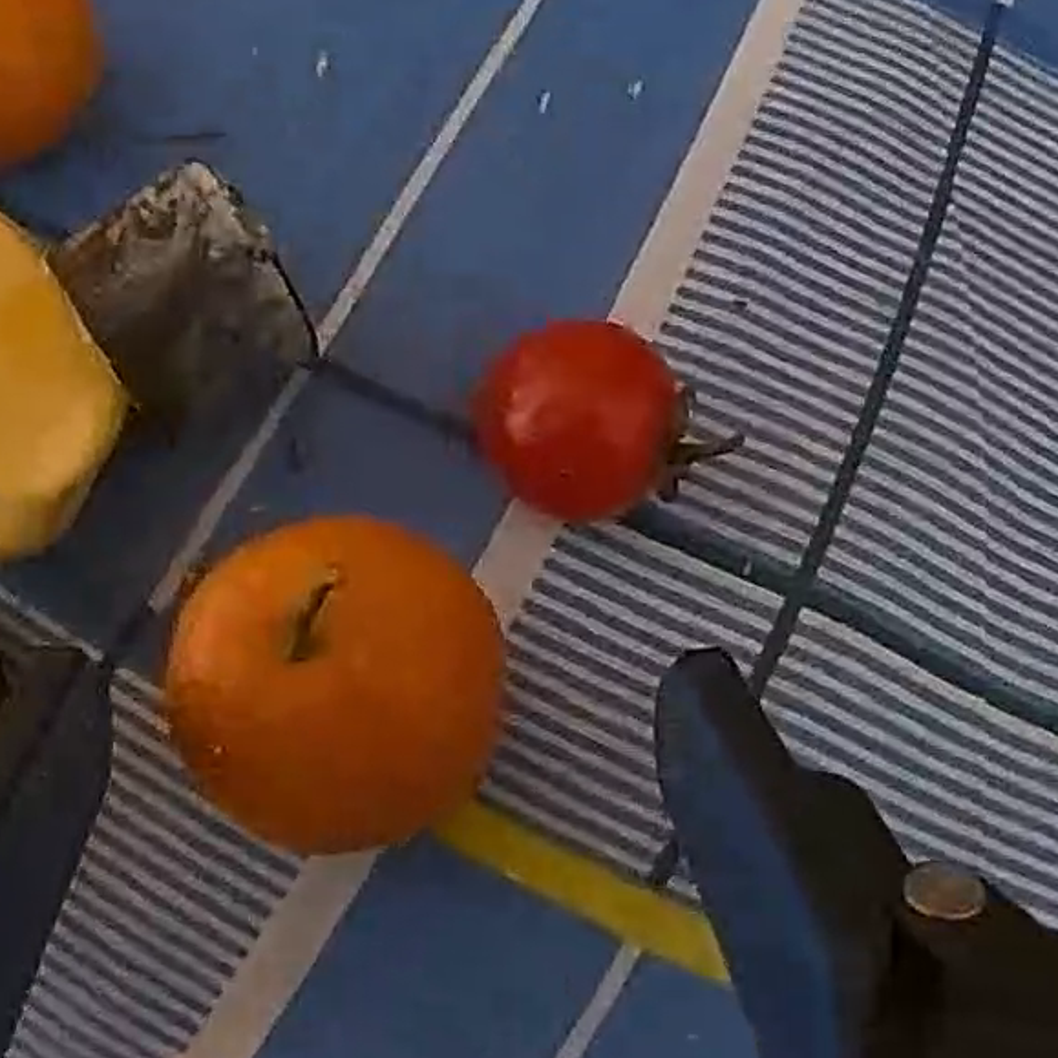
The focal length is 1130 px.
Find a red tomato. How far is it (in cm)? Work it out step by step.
Pixel: (581, 413)
Edge pixels: (523, 339), (641, 499)
Span in the image = √((641 - 523)² + (499 - 339)²) = 199 px
Physical span ≈ 2.5 cm
Distance from the camera = focal length · physical span / span in the image = 1130 · 2.5 / 199 = 14.2 cm
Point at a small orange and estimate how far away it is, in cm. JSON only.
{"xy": [337, 660], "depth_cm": 11.3}
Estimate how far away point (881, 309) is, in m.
0.15
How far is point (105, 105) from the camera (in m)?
0.19
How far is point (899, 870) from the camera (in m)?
0.07
